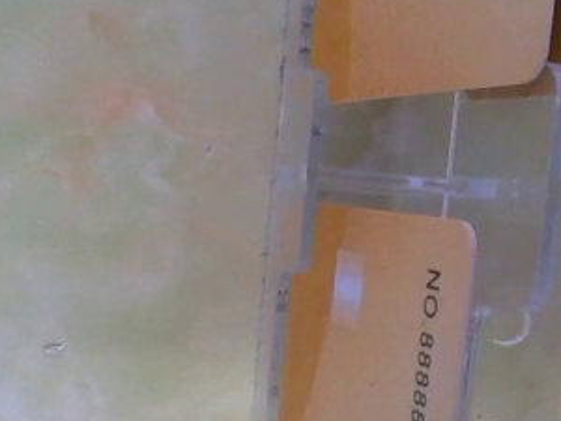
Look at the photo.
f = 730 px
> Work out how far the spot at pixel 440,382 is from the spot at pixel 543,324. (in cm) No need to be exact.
Just about 5 centimeters.
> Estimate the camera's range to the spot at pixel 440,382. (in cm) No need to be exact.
Approximately 8 centimeters.
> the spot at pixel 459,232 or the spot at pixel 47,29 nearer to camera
The closer one is the spot at pixel 459,232.
